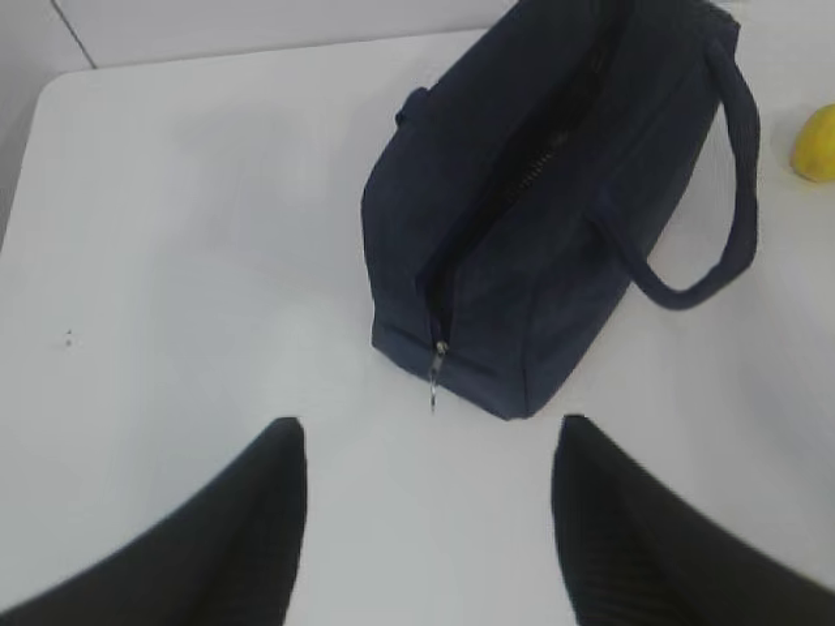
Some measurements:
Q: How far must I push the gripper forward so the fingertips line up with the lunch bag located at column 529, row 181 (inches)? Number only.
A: 8.4
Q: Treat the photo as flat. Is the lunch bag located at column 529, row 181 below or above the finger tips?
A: above
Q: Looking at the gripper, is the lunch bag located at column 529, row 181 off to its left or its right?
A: right
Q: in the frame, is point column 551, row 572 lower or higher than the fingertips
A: lower
